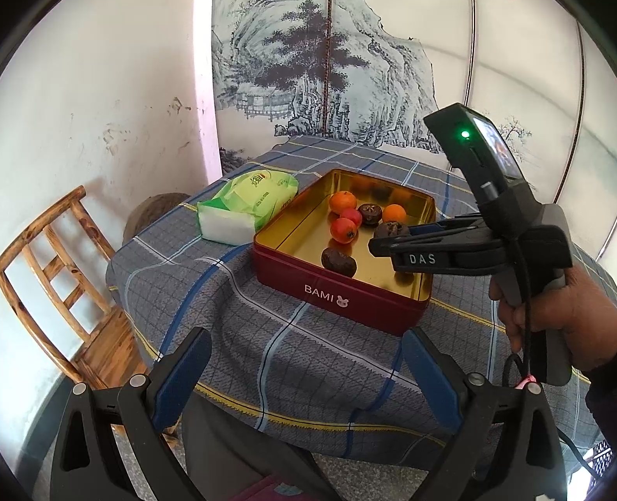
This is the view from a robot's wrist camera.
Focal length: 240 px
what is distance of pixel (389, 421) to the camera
roughly 168 millimeters
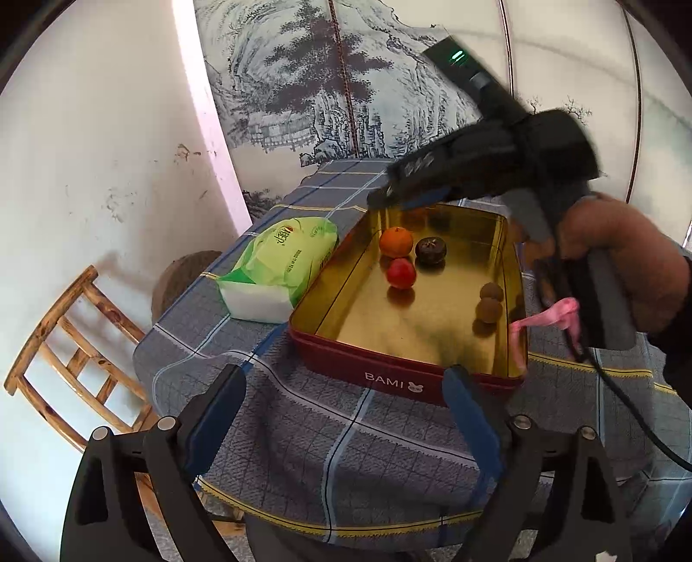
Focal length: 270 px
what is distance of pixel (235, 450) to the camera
roughly 146 millimeters
